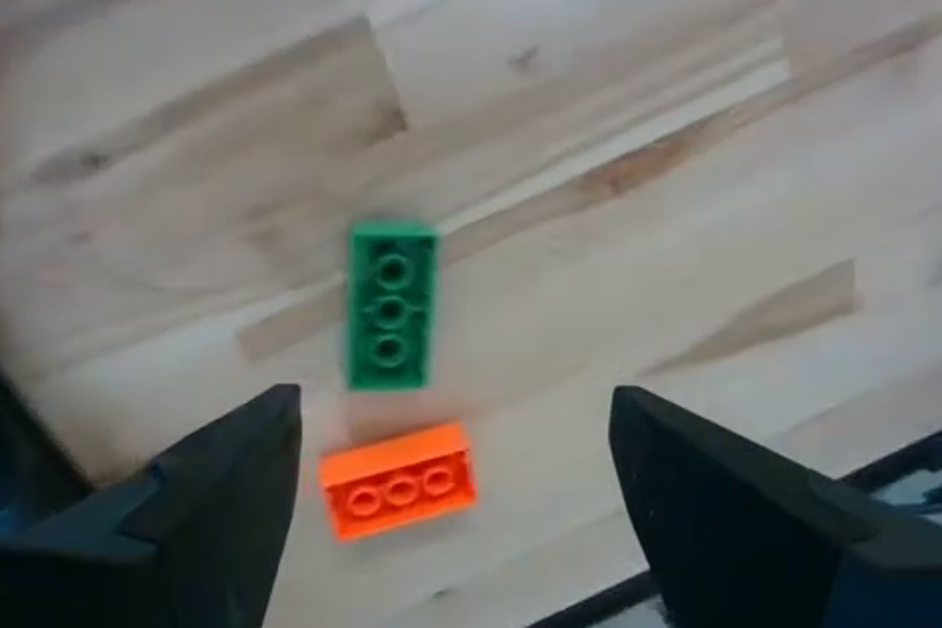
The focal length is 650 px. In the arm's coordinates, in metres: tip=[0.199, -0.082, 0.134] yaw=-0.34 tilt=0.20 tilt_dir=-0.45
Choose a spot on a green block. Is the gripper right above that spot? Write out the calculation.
Green block: pixel (390, 243)
Going straight down, the gripper lands at: (364, 224)
Error right in the image ≈ 0.009 m
Error up in the image ≈ -0.007 m
Image right, in the arm's axes = (cos(yaw), sin(yaw)) = (cos(-0.34), sin(-0.34)) = (0.943, -0.333)
Image up, in the arm's axes = (-sin(yaw), cos(yaw)) = (0.333, 0.943)
Move = error right × image right + error up × image up = 0.009 × (0.943, -0.333) + (-0.007) × (0.333, 0.943) = (0.006, -0.010) m
Target = tip + move = (0.199, -0.082) + (0.006, -0.010) = (0.205, -0.092) m
Distance to move = √(0.006² + (-0.010)²) = 0.012 m
Lined up (within 0.02 m)? 0.012 < 0.02, so yes
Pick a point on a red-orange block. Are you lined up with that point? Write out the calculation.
Red-orange block: pixel (398, 481)
Going straight down, the gripper lands at: (364, 224)
Error right in the image ≈ 0.012 m
Error up in the image ≈ -0.118 m
Image right, in the arm's axes = (cos(yaw), sin(yaw)) = (cos(-0.34), sin(-0.34)) = (0.943, -0.333)
Image up, in the arm's axes = (-sin(yaw), cos(yaw)) = (0.333, 0.943)
Move = error right × image right + error up × image up = 0.012 × (0.943, -0.333) + (-0.118) × (0.333, 0.943) = (-0.028, -0.115) m
Target = tip + move = (0.199, -0.082) + (-0.028, -0.115) = (0.171, -0.197) m
Distance to move = √((-0.028)² + (-0.115)²) = 0.118 m
Lined up (within 0.02 m)? 0.118 ≥ 0.02, so no
